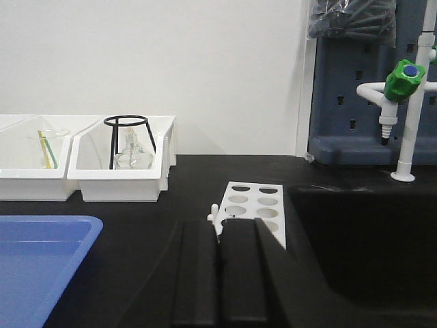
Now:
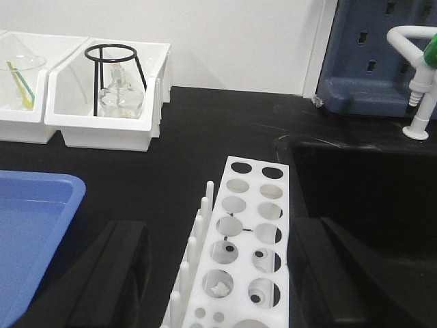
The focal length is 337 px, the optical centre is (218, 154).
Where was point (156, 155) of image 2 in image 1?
[164, 203]
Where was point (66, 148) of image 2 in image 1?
[84, 203]
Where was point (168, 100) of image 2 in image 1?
[174, 164]
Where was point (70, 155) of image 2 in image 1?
[87, 207]
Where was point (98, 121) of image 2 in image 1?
[114, 173]
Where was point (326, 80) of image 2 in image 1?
[314, 139]
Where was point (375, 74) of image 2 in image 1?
[357, 131]
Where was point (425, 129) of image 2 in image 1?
[410, 172]
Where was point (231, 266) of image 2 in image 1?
hidden
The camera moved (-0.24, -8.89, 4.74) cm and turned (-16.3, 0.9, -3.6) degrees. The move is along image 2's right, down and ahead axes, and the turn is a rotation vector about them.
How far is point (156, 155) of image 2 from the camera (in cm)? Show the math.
Match in image 1: (164, 203)
Lens distortion: small
Without the rotation = (164, 203) rotated by (16.3, -0.9, 3.6) degrees = (159, 103)
Shift in y = 103 - 155 = -52 px
Pixels from centre = 103 - 154 = -51 px
Depth = (focal length × move down - pixels from centre × move ahead) / shift = (337 × (-8.89) - (-51) × 4.74) / (-52) = (-2995.93 - (-241.74)) / (-52) = -2754.19 / (-52) = 53.0 cm
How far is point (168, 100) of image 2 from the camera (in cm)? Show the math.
Match in image 1: (174, 164)
Lens distortion: small
Without the rotation = (174, 164) rotated by (16.3, -0.9, 3.6) degrees = (170, 63)
Shift in y = 63 - 100 = -37 px
Pixels from centre = 63 - 154 = -91 px
Depth = (focal length × move down - pixels from centre × move ahead) / shift = (337 × (-8.89) - (-91) × 4.74) / (-37) = (-2995.93 - (-431.34)) / (-37) = -2564.59 / (-37) = 69.3 cm
